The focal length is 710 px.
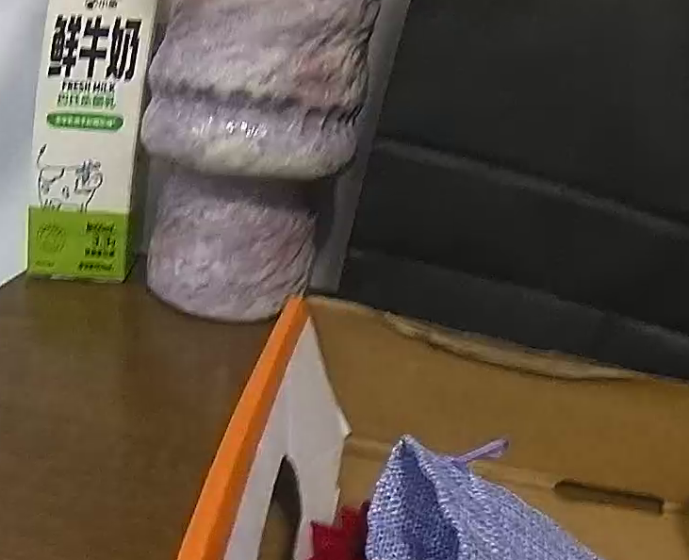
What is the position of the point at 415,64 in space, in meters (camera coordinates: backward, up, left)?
(-0.369, 0.117, -0.034)

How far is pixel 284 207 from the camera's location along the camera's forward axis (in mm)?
424

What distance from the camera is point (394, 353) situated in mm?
302

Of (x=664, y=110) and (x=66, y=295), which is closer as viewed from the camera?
(x=664, y=110)

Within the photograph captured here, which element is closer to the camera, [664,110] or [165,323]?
[664,110]

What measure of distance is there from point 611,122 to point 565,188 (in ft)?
0.15

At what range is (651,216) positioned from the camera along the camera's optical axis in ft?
1.21

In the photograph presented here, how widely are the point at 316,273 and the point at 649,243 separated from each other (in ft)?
0.69

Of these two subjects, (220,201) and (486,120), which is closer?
(486,120)

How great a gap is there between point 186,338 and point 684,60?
1.054ft

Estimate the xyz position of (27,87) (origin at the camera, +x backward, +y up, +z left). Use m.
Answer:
(-0.532, 0.169, 0.265)

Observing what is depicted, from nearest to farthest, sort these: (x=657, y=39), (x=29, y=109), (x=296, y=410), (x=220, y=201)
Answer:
(x=296, y=410) < (x=657, y=39) < (x=220, y=201) < (x=29, y=109)

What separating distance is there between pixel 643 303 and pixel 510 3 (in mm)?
187

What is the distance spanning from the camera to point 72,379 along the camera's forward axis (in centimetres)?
34.7

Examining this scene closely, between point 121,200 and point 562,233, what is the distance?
27.5 cm

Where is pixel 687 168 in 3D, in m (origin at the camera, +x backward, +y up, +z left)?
(-0.356, 0.069, -0.186)

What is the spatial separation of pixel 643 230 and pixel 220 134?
24.0 centimetres

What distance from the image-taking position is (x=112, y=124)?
428mm

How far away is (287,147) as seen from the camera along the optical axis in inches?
15.23

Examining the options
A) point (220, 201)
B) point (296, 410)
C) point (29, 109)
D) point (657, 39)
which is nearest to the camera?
point (296, 410)

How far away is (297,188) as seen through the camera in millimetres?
418

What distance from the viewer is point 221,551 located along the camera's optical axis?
0.16 metres

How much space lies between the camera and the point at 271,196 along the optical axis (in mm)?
415
